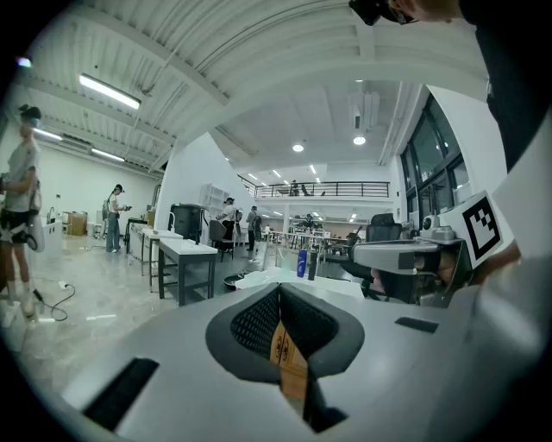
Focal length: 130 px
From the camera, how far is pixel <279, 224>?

24 feet

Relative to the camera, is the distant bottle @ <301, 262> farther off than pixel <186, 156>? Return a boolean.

false

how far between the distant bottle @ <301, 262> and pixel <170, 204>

9 feet

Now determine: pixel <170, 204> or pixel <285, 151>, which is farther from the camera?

pixel <285, 151>

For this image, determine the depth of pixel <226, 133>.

18 feet

